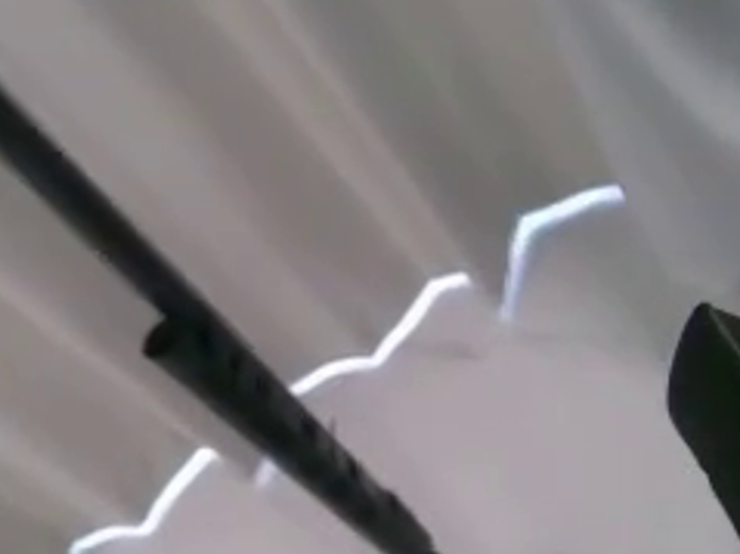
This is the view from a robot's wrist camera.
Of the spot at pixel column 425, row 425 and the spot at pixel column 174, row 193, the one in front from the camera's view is the spot at pixel column 174, row 193.
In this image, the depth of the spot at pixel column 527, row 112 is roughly 1.30 m.
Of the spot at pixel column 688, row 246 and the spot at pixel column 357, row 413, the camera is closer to the spot at pixel column 688, row 246.
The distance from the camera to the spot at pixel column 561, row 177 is 1.38 m.
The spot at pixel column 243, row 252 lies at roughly 1.25 m from the camera.
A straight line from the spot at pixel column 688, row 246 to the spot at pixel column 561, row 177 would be 0.62 m long.
